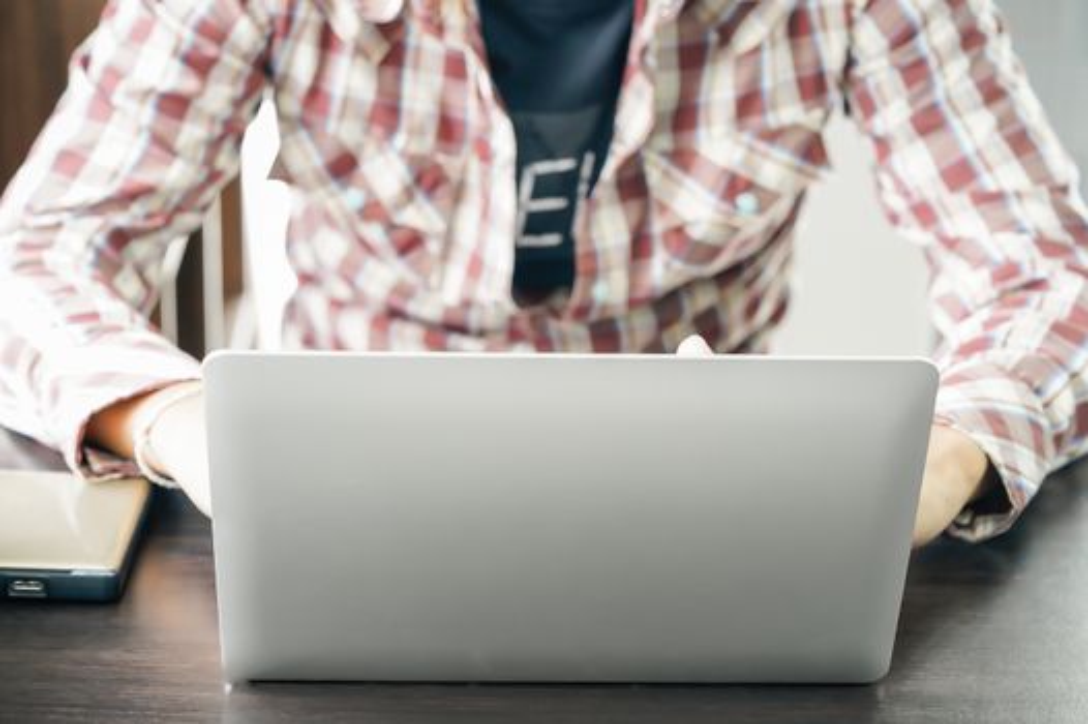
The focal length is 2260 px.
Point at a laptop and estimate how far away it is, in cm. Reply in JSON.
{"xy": [565, 514], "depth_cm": 100.6}
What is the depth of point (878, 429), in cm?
100.4
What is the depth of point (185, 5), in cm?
144.1
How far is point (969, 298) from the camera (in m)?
1.488
